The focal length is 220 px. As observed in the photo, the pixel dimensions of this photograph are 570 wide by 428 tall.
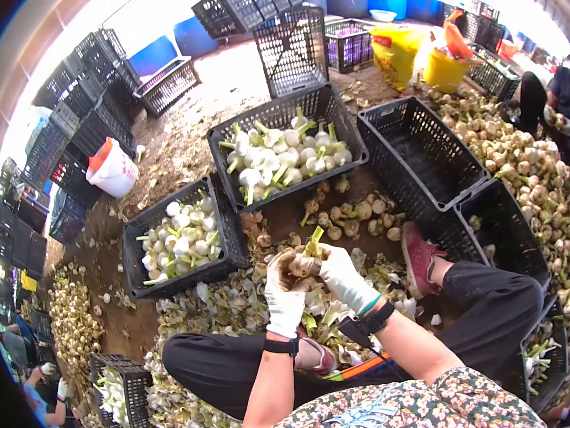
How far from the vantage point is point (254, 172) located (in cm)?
64.0

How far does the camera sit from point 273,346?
327mm

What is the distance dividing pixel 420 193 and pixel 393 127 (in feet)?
1.34

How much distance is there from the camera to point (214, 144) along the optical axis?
65.7cm

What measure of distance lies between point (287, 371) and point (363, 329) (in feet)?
0.51

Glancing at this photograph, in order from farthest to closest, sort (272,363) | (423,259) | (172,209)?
(172,209) > (423,259) > (272,363)

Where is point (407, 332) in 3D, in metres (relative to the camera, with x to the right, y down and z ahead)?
(0.192, 0.191, 0.273)

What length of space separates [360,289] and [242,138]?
57.8 cm

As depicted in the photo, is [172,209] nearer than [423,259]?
No

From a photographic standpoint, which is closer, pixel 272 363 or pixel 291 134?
pixel 272 363

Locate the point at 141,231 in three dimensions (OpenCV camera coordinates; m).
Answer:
(-0.591, 0.063, 0.755)

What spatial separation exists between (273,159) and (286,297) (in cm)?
44.4

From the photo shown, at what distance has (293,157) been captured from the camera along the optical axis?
2.319 ft

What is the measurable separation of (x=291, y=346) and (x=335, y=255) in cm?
18.2

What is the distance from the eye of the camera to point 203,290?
71.7 cm

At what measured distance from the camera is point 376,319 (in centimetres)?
30.2

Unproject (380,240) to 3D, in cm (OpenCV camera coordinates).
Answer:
(33.7, 9.1, 72.1)

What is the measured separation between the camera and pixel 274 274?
1.218 ft

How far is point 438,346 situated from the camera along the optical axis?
0.24 metres

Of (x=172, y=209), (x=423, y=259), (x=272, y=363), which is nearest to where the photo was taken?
(x=272, y=363)

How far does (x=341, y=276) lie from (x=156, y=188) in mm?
963

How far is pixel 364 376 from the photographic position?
402 mm
